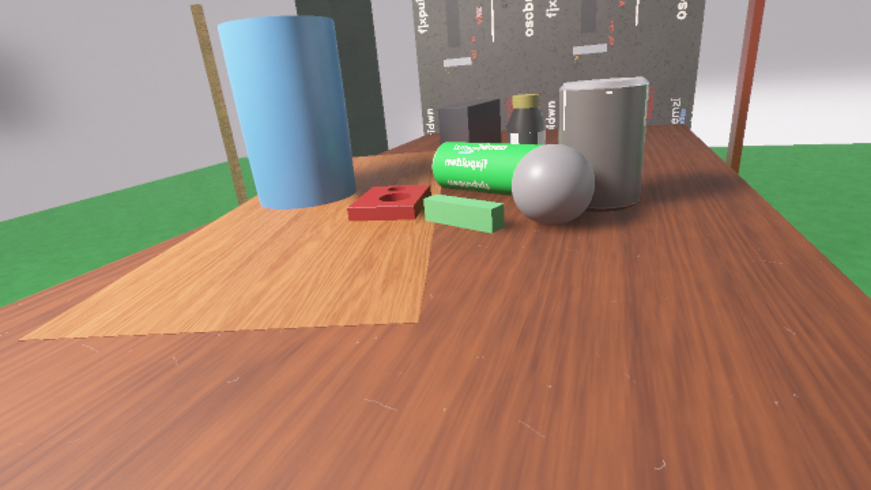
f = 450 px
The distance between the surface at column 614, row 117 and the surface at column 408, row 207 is 19.3cm.
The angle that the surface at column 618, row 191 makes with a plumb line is 0°.
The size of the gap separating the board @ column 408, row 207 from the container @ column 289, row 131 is 3.7cm.
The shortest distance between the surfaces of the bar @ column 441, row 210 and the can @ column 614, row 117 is 7.5cm.
